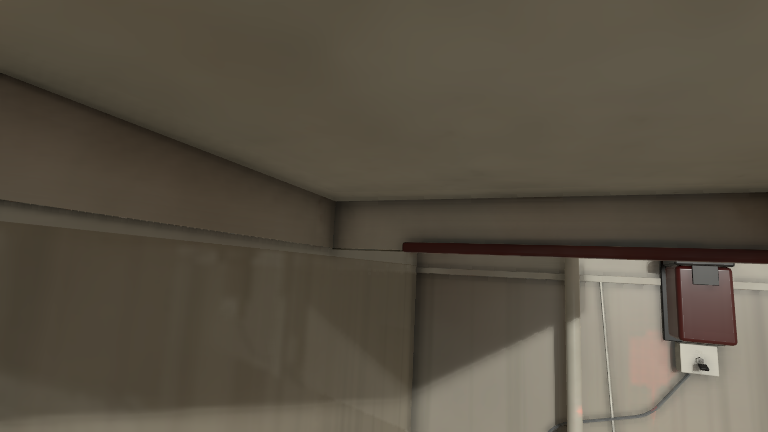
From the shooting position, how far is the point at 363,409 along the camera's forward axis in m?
0.679

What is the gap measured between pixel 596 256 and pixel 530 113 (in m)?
0.263

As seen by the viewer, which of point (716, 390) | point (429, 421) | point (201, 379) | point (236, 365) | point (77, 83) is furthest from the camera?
point (429, 421)

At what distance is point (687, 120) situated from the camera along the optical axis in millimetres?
233

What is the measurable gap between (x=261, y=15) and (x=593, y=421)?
0.955 metres

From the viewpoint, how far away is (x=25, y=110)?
22.6 cm

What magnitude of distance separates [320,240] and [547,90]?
39.2cm

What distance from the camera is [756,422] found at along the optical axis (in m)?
0.711

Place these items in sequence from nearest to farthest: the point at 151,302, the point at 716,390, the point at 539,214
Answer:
the point at 151,302, the point at 539,214, the point at 716,390

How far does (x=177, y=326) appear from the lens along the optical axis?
1.069 ft

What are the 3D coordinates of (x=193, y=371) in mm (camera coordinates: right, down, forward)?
(-171, 139, 341)

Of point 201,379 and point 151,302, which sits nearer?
point 151,302

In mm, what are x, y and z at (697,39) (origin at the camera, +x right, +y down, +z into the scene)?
(128, -72, 156)

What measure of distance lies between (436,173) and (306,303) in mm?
257

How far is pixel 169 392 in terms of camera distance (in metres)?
0.318

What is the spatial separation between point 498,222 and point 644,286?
53.3 cm

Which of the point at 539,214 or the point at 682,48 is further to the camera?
the point at 539,214

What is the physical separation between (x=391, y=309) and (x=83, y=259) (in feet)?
2.044

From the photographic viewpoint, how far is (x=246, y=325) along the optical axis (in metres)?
0.404

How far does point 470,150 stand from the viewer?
310mm

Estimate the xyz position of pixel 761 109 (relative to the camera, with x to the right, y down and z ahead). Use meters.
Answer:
(0.212, -0.060, 0.214)

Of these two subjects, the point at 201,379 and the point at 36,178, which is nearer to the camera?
the point at 36,178

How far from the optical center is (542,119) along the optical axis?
24.2 centimetres
